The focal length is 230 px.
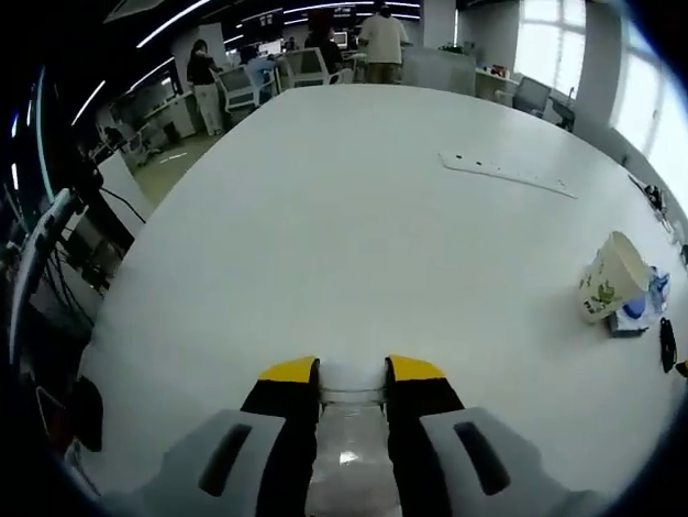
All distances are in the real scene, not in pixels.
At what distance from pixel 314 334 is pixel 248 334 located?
54 millimetres

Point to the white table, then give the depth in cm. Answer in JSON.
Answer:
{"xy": [323, 213], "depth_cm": 24.2}

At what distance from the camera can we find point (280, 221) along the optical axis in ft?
0.787

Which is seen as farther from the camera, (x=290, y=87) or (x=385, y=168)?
(x=290, y=87)

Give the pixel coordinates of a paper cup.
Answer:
(606,278)

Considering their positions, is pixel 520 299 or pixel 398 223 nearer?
pixel 520 299

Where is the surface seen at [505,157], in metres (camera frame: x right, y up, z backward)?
(0.286, 0.180, -0.312)

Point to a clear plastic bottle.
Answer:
(350, 435)

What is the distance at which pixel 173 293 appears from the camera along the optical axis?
194 millimetres

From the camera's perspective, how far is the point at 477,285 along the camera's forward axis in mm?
177

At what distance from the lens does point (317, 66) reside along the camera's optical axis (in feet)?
5.618

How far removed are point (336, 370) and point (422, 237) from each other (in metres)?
0.143

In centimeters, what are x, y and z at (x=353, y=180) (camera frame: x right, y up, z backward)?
(1.1, 9.5, -27.5)

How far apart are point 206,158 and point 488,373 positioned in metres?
0.538

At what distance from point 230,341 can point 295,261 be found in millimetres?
92

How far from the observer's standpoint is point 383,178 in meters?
0.274

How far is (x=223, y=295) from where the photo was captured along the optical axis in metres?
0.190

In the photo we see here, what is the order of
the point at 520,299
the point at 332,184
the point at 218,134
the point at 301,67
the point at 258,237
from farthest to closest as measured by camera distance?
the point at 218,134 → the point at 301,67 → the point at 332,184 → the point at 258,237 → the point at 520,299

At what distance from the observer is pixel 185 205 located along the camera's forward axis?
0.286 meters

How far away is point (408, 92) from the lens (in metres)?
0.572
